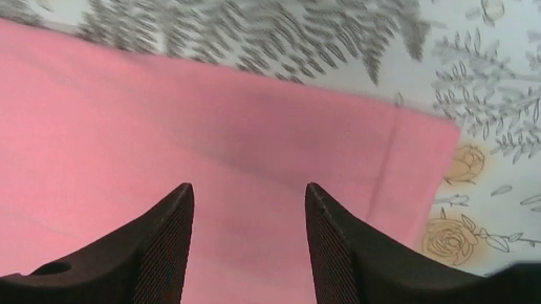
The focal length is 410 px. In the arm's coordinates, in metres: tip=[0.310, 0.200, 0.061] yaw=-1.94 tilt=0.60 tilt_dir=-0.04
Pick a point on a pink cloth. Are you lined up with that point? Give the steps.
Pink cloth: at (52, 134)
Going straight down, the gripper lands at: (272, 148)
Offset right in the image ≈ -0.118 m
Offset up in the image ≈ -0.001 m
Image right, in the arm's axes = (cos(yaw), sin(yaw)) = (cos(-1.94), sin(-1.94)) = (-0.361, -0.933)
Image up, in the arm's axes = (-sin(yaw), cos(yaw)) = (0.933, -0.361)
Move = offset right × image right + offset up × image up = -0.118 × (-0.361, -0.933) + (-0.001) × (0.933, -0.361) = (0.042, 0.110) m
Target = tip + move = (0.310, 0.200) + (0.042, 0.110) = (0.352, 0.310) m
Distance to move = √(0.042² + 0.110²) = 0.118 m
Lined up (within 0.02 m)? 0.118 ≥ 0.02, so no
